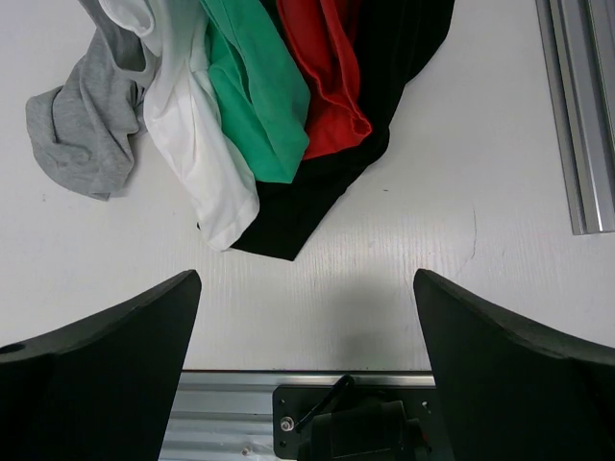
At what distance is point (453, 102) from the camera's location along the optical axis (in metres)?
0.388

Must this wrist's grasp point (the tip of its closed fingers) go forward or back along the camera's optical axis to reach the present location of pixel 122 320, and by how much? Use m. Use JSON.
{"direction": "back", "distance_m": 0.056}

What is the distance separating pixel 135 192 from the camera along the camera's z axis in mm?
438

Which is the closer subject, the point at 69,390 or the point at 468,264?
the point at 69,390

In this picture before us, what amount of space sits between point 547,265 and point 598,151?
111 millimetres

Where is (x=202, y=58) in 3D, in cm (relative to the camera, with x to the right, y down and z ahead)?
(-9.2, -15.4, 32.3)

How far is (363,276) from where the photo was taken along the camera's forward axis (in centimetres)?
38.6

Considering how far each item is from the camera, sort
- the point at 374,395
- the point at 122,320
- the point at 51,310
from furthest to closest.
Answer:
1. the point at 51,310
2. the point at 374,395
3. the point at 122,320

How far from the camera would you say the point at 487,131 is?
379 millimetres

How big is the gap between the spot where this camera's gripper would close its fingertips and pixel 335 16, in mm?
175

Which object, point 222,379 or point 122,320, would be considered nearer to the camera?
point 122,320

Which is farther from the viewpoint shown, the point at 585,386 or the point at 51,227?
the point at 51,227

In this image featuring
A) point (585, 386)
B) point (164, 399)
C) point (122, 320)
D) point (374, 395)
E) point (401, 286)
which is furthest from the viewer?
point (401, 286)

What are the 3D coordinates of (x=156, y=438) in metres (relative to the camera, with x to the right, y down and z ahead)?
(-0.045, 0.060, 0.110)

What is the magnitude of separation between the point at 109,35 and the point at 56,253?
27.7 centimetres

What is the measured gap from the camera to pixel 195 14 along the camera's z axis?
0.292 metres

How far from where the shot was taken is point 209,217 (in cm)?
39.5

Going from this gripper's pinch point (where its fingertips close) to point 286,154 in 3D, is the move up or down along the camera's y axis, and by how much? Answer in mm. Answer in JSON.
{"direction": "up", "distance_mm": 90}

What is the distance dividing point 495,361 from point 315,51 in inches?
9.74

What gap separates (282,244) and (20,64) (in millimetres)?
428

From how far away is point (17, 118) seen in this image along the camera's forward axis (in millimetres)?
477

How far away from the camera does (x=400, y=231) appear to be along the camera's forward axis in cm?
38.4

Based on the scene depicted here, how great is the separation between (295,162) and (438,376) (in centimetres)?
25.4

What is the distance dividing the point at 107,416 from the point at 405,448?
20.7 centimetres

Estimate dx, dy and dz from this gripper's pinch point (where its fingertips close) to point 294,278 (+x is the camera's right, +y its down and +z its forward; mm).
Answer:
(-13, 27, 248)

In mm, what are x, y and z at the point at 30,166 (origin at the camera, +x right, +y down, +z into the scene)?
(-350, -87, 466)

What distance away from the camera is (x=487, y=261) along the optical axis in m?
0.368
